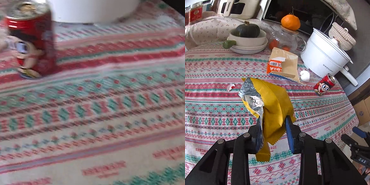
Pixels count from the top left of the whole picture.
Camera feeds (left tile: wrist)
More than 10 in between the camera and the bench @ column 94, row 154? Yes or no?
No
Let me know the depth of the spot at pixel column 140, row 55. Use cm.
Roughly 29.5 cm
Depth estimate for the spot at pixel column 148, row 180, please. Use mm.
Roughly 185 mm
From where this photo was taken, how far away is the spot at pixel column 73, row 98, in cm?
Roughly 23.7 cm
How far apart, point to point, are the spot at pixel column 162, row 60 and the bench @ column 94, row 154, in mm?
Roughly 166 mm
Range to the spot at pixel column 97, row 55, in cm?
Roughly 28.6 cm
